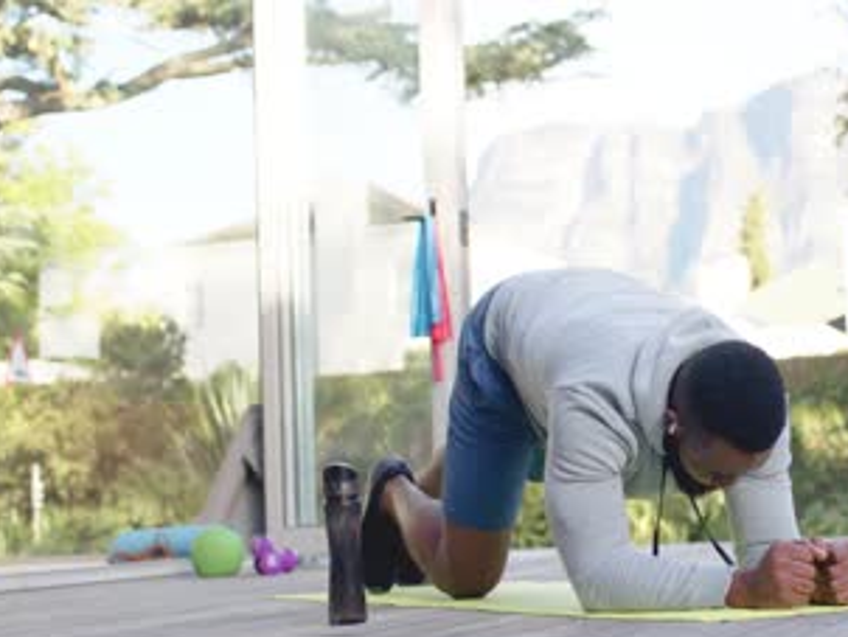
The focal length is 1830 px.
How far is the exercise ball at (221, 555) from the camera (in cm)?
582.8
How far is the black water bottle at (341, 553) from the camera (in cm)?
317.2
